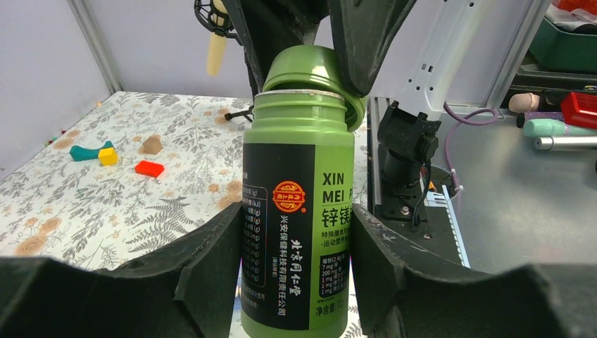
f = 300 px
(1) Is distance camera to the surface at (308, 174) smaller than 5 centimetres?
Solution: No.
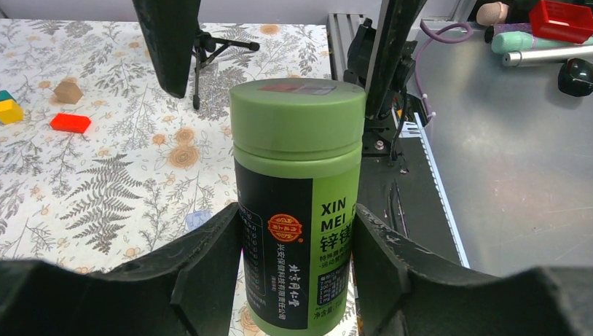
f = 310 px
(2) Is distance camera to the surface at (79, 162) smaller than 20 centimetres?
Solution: No.
